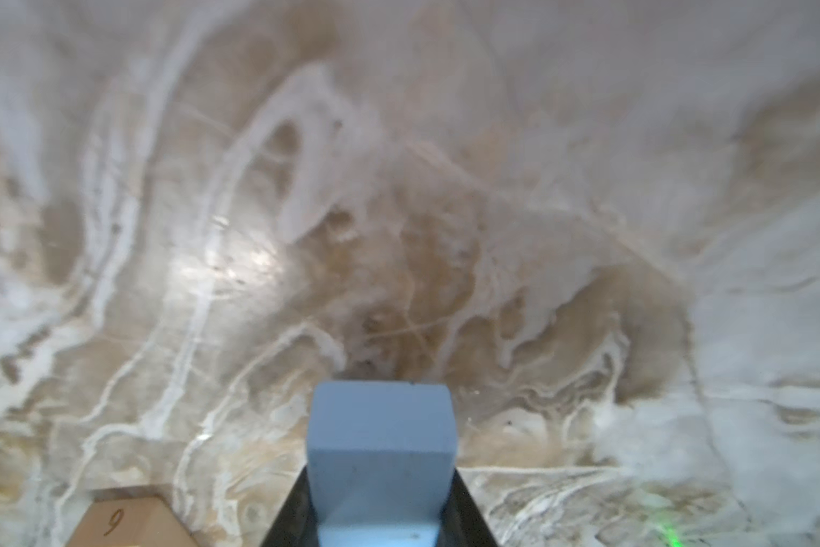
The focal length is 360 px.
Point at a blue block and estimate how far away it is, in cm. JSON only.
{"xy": [381, 426], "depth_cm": 7.0}
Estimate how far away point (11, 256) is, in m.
0.07
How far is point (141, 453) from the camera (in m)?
0.11
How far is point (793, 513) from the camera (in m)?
0.12
